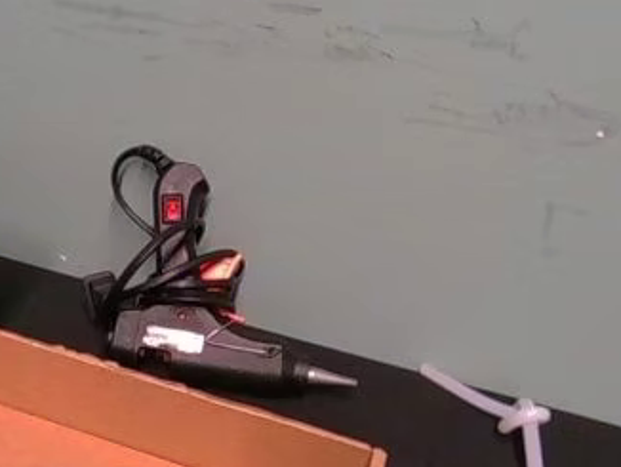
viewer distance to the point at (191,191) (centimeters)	37.8
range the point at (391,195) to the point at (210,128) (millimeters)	98
